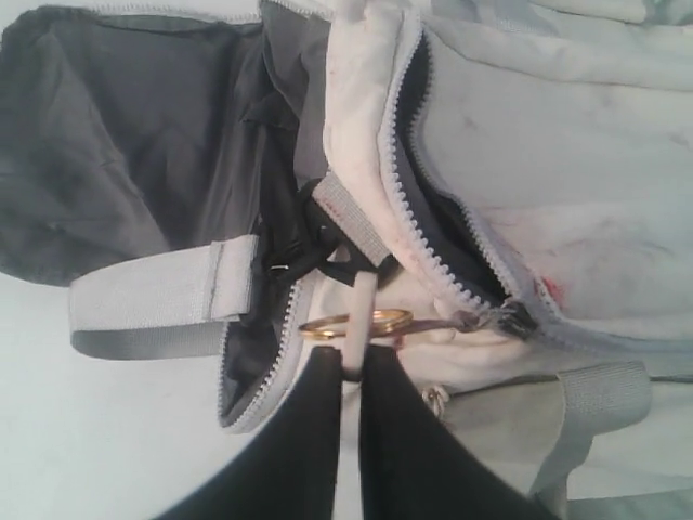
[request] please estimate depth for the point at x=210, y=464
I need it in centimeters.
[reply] 32.9 centimeters
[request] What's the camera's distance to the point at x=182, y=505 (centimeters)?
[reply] 6.1 centimeters
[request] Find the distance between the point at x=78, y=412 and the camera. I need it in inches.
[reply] 13.0 inches
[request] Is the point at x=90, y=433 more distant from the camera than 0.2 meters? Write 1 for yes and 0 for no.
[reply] 1
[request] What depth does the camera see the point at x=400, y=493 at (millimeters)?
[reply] 65 millimeters
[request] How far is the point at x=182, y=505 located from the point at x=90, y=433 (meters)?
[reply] 0.314 meters
